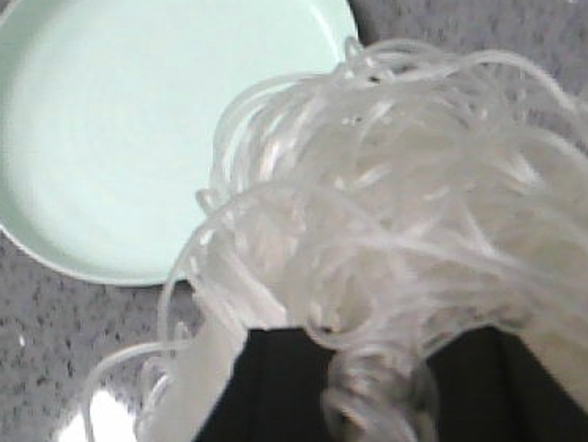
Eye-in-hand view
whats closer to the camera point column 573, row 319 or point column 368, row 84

Point column 573, row 319.

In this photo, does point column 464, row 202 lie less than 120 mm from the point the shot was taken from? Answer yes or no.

No.

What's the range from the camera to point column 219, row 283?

151 mm.

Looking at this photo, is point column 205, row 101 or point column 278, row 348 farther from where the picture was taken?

Point column 205, row 101.

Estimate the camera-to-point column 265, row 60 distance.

373 mm.

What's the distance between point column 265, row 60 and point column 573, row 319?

265 mm.

